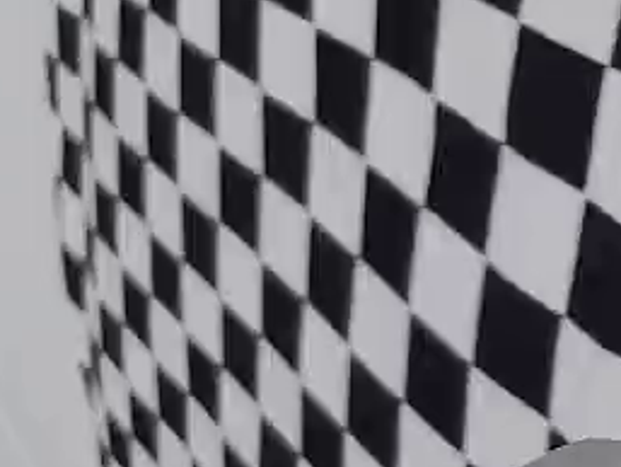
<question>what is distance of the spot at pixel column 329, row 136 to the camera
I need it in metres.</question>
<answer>Around 0.251 metres</answer>
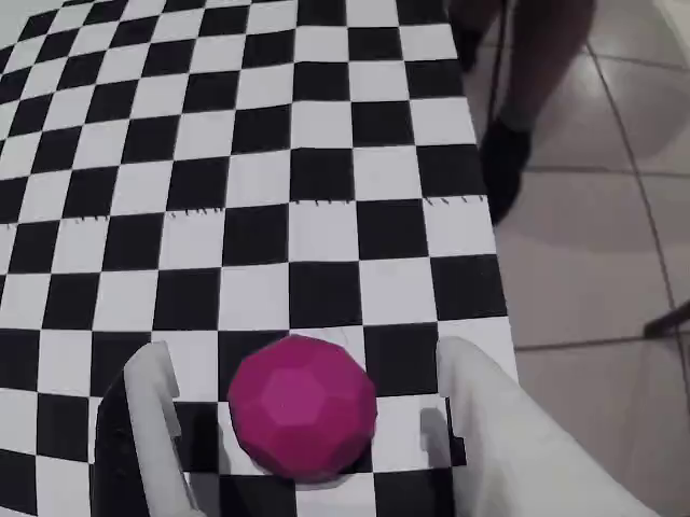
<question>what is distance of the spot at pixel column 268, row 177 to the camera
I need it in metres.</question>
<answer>Around 0.180 metres</answer>
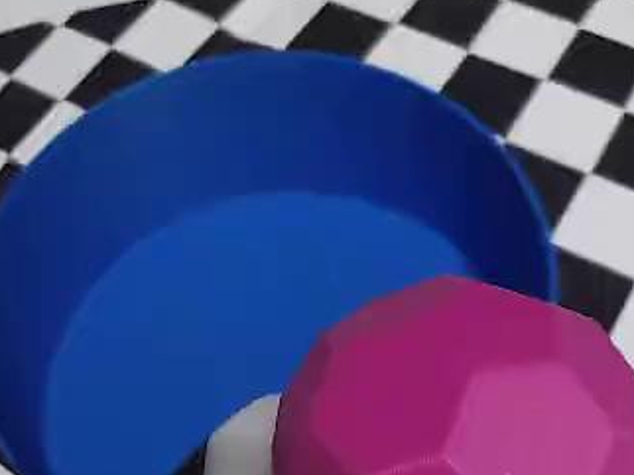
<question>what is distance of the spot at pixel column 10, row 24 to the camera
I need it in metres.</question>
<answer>Around 0.282 metres</answer>
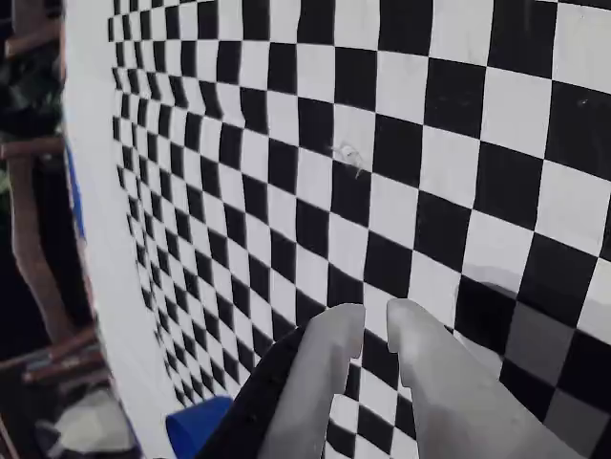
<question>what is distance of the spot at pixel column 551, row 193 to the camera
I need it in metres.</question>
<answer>Around 0.122 metres</answer>
